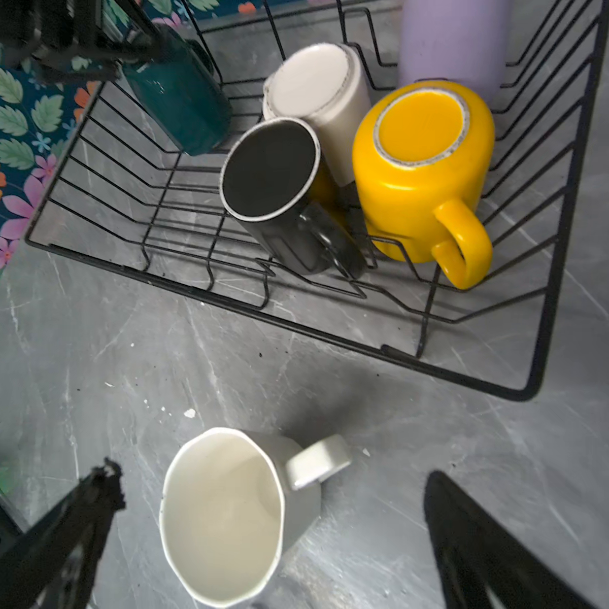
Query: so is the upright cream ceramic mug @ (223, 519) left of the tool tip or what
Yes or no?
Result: Yes
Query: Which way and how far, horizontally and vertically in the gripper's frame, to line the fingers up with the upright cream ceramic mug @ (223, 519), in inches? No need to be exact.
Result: 1 in left; 6 in down.
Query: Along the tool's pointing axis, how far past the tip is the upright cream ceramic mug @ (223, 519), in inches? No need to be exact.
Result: 4 in forward.
